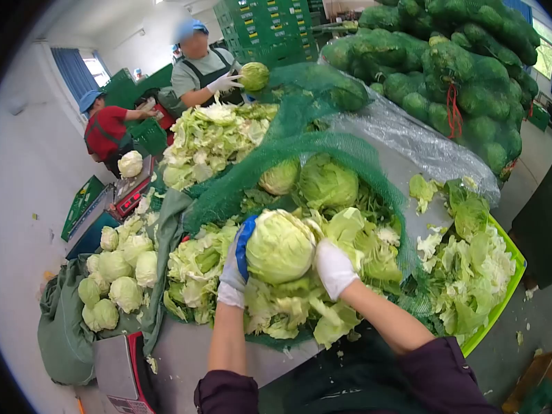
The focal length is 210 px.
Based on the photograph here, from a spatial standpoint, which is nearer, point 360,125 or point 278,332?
point 278,332

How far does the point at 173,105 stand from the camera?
2.12 meters

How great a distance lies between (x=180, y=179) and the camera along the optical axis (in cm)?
84.9

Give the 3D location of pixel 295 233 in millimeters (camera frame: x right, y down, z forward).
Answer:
(37, 50, 401)

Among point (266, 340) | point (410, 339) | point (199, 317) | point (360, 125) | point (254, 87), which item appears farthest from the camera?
point (254, 87)

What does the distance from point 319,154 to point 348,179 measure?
0.355 ft

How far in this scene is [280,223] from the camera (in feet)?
1.32

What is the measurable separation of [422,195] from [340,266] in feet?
1.35

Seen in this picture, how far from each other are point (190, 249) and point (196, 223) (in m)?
0.09

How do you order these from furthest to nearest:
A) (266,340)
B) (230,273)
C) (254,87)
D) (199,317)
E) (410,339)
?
(254,87) > (199,317) > (266,340) > (230,273) > (410,339)

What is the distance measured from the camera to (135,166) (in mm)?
904

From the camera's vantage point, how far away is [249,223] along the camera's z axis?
0.42 metres

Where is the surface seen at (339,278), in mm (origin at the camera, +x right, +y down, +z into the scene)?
(115, 131, 360)

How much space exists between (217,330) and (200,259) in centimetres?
26.2

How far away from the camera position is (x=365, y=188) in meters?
0.63

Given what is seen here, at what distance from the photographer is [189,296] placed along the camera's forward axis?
528 millimetres

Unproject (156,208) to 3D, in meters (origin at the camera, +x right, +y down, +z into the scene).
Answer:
(-0.538, -0.002, 0.842)

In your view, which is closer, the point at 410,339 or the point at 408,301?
the point at 410,339

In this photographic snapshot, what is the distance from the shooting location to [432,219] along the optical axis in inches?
20.28

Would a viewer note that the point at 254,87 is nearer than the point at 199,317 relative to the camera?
No

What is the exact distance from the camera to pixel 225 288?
1.238 feet

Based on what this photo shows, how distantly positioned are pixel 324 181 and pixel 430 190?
38.5 cm

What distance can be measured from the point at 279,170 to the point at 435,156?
595 millimetres
